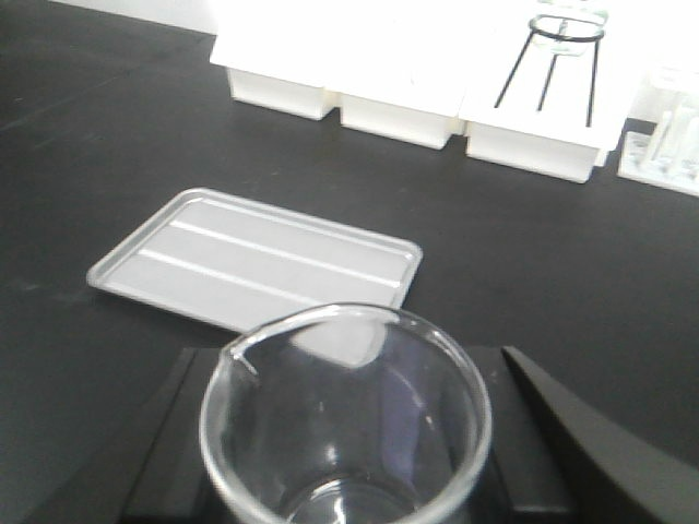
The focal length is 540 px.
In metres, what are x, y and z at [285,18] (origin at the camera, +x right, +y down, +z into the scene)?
(-0.090, -0.320, 0.768)

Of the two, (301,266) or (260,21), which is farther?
(260,21)

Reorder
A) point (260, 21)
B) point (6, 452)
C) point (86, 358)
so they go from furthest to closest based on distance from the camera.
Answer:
point (260, 21) → point (86, 358) → point (6, 452)

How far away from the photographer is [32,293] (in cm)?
39.2

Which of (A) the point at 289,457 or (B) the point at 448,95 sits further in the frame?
(B) the point at 448,95

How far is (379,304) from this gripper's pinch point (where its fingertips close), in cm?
28.4

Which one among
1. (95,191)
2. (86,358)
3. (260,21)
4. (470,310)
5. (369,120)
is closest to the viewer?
(86,358)

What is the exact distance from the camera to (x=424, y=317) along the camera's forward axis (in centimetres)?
42.1

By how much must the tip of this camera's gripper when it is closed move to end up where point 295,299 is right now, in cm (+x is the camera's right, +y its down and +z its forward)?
(-4.2, 1.3, 29.9)

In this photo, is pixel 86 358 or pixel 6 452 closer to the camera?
pixel 6 452

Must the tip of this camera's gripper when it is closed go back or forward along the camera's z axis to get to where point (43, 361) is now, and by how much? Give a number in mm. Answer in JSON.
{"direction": "forward", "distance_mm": 225}

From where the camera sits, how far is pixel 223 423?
0.104 metres

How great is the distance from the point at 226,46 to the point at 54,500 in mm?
676

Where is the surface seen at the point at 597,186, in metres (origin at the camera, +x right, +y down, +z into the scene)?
(0.270, -0.064, 0.595)

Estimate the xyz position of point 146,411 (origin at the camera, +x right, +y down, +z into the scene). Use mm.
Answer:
(-35, 29, 94)

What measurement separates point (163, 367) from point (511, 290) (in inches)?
10.89

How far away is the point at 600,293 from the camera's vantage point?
0.456 meters

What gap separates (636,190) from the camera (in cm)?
59.0

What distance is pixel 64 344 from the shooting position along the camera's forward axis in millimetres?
357

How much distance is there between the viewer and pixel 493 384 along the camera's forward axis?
10.0cm

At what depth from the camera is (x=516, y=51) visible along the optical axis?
0.669 meters

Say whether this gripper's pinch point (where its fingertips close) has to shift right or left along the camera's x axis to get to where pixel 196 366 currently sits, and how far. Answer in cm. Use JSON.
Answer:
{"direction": "left", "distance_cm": 3.2}

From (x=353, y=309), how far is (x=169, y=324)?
295 millimetres

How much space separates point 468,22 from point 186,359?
730mm

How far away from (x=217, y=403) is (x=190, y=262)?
0.337 m

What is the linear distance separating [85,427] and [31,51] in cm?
65.9

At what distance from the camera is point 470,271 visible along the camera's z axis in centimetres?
46.8
